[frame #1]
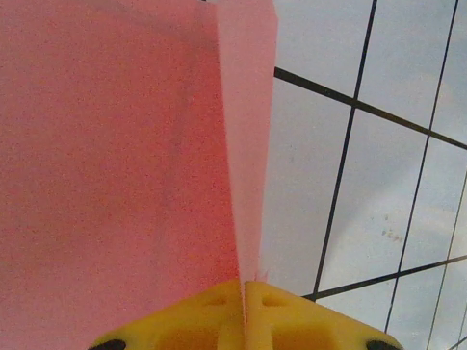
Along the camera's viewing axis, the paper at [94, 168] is 10.5 centimetres out.
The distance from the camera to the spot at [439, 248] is 31.3 centimetres.
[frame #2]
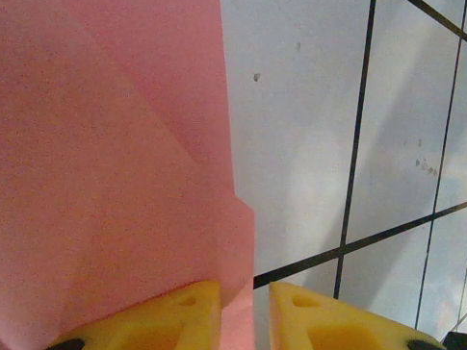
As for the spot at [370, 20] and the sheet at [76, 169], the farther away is the spot at [370, 20].
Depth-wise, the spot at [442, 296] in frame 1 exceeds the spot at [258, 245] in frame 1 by 18.4 centimetres.
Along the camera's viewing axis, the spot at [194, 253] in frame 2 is 8.5 centimetres out.
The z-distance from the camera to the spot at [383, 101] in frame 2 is 14.7 centimetres.
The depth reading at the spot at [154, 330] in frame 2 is 7.2 centimetres.
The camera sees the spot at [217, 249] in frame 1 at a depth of 14.1 centimetres.
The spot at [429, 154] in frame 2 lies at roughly 19.3 centimetres from the camera.
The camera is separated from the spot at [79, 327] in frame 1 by 11.2 centimetres.
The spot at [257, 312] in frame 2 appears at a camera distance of 11.4 centimetres.
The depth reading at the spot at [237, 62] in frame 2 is 9.0 centimetres.
